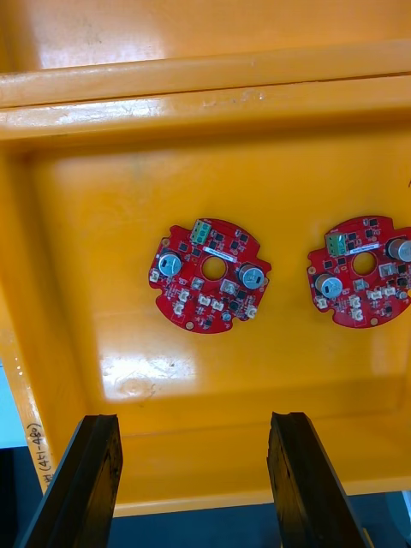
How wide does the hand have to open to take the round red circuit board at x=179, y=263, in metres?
0.091 meters

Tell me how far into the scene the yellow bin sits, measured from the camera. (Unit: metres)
0.184 meters

